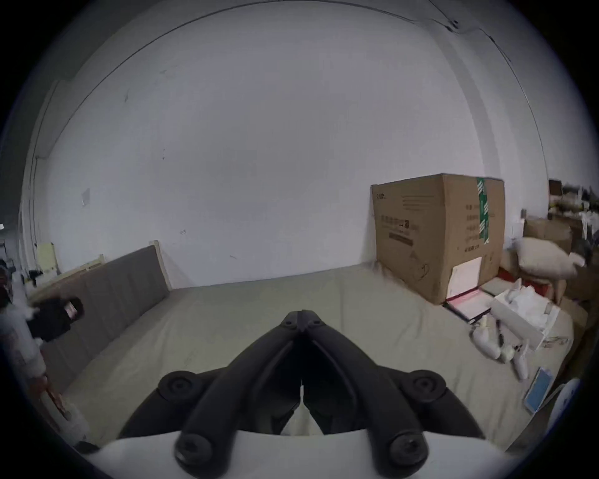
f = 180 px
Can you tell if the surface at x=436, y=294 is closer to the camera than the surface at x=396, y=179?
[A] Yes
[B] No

A

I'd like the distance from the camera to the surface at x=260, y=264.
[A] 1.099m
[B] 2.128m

A

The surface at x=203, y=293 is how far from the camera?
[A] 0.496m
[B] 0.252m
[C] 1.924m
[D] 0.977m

D

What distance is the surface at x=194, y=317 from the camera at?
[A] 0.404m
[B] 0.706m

B

